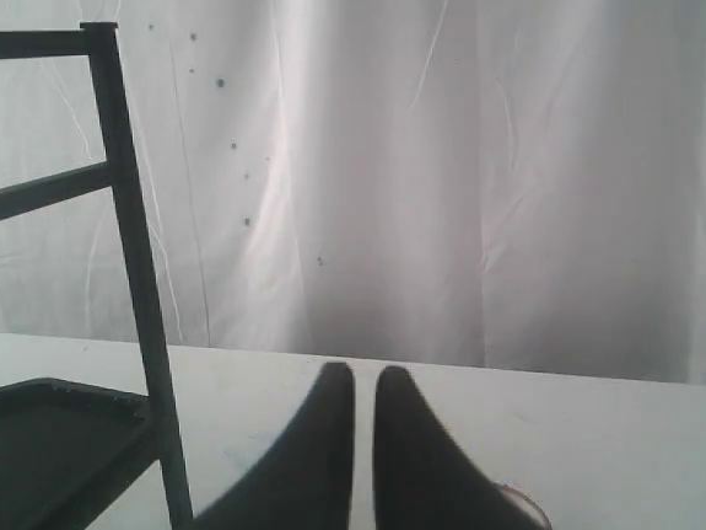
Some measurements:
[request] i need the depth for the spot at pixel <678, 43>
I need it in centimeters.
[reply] 61.0
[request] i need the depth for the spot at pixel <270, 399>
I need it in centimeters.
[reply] 70.9
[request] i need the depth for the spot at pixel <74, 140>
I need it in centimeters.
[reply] 90.3
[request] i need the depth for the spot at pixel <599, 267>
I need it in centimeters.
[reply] 72.9
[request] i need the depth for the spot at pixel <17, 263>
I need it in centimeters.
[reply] 98.6
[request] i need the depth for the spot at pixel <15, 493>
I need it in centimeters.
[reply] 30.8
